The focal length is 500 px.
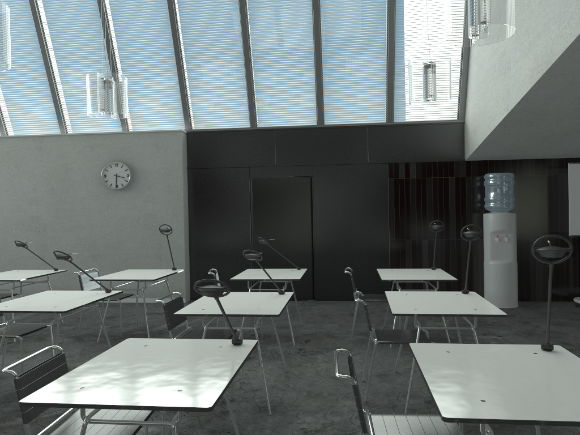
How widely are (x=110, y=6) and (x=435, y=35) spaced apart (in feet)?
14.9

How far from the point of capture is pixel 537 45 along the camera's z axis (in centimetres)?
436

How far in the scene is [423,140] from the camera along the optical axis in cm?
712

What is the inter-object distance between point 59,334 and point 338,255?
3.76 m

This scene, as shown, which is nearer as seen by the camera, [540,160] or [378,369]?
[378,369]

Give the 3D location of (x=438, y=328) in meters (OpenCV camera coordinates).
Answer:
(0.97, 0.72, 3.29)

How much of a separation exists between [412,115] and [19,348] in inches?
222

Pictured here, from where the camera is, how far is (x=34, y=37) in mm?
7272

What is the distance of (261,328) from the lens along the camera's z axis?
5237 mm

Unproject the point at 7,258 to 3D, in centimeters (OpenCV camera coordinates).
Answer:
(-431, 63, 765)

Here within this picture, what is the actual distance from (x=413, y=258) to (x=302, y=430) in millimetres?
4494

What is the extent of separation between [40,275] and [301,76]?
4.24 metres

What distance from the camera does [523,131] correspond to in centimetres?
573

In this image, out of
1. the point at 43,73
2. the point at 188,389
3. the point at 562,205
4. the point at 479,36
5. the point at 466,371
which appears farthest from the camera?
the point at 43,73

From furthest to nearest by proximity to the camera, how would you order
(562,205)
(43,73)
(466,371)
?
(43,73)
(562,205)
(466,371)

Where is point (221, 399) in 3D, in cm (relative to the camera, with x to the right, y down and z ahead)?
(-49, 129, 355)

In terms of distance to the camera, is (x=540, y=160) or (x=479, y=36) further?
(x=540, y=160)

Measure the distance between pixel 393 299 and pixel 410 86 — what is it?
1.90 meters

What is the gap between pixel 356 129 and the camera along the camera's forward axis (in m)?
7.23

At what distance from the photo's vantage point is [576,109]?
505cm

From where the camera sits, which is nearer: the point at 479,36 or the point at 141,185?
the point at 479,36

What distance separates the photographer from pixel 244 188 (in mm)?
7434

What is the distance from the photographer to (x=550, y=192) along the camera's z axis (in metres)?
6.92
